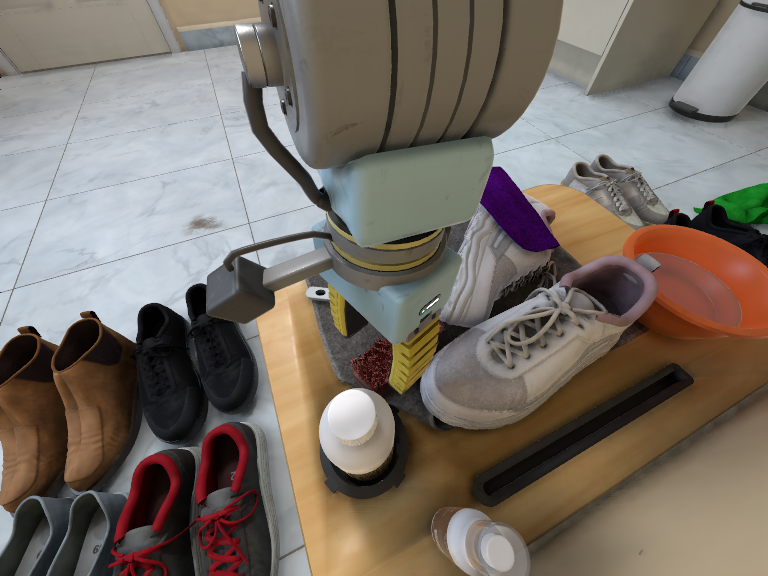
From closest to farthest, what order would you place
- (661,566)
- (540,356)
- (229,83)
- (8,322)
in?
(661,566) < (540,356) < (8,322) < (229,83)

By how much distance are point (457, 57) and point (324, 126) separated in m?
0.04

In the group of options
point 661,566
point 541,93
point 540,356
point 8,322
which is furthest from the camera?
point 541,93

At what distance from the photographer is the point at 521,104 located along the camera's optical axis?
0.10 m

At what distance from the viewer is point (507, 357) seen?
271 millimetres

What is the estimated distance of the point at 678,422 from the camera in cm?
31.0

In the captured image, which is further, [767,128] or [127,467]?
[767,128]

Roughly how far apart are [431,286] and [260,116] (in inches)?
4.10

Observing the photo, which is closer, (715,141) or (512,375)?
(512,375)

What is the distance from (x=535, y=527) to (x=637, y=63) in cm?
201.0

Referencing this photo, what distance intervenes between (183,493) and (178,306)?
432 mm

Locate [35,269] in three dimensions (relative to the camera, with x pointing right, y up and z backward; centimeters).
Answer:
(-94.9, 5.0, -80.0)

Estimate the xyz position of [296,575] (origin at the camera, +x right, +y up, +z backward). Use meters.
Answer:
(-0.131, -0.431, -0.440)

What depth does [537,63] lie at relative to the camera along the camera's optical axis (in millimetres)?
91

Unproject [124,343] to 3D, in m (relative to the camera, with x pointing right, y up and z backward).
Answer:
(-0.509, -0.109, -0.576)

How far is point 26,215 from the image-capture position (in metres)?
0.93

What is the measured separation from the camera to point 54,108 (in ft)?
4.56

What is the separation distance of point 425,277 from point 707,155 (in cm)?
159.4

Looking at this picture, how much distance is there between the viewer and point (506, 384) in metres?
0.27

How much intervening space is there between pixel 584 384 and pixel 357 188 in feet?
1.20

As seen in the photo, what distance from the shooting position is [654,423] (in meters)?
0.31

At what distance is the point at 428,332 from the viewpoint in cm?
19.8
